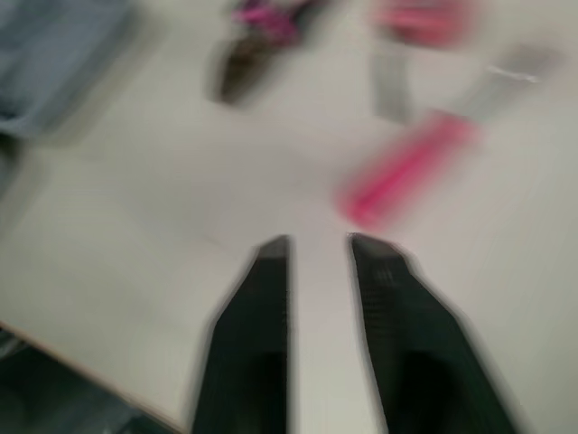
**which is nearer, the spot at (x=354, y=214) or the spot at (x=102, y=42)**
The spot at (x=354, y=214)

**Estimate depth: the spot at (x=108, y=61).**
About 227mm

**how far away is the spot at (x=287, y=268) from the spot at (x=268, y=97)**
About 171mm

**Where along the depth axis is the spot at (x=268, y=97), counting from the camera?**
About 223mm

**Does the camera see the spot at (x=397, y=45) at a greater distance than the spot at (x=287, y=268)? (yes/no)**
Yes

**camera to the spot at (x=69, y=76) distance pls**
About 211mm

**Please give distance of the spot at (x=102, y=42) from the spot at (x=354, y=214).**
About 191mm

